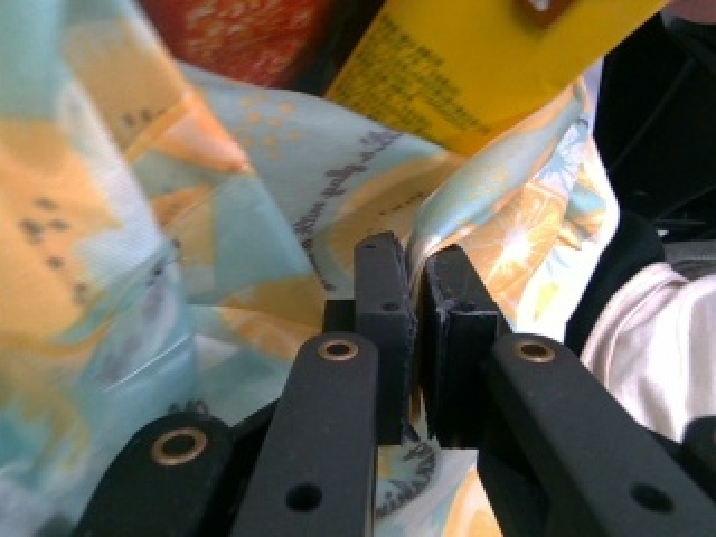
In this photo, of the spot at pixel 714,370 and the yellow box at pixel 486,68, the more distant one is the spot at pixel 714,370.
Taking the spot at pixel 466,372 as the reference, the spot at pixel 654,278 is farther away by 23.0 centimeters.
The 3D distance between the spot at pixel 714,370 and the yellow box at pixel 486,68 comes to 20.6 centimeters.
